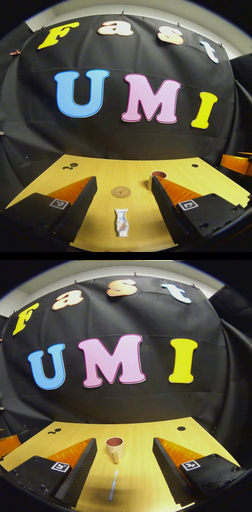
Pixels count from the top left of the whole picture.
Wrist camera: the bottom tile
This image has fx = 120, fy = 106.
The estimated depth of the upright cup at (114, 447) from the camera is 0.378 m.
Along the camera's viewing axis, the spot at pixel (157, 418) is 0.715 m out.
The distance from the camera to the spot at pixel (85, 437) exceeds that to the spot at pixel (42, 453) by 0.220 m.
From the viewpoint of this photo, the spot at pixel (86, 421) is 0.768 m away.
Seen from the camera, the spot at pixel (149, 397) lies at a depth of 0.666 m.
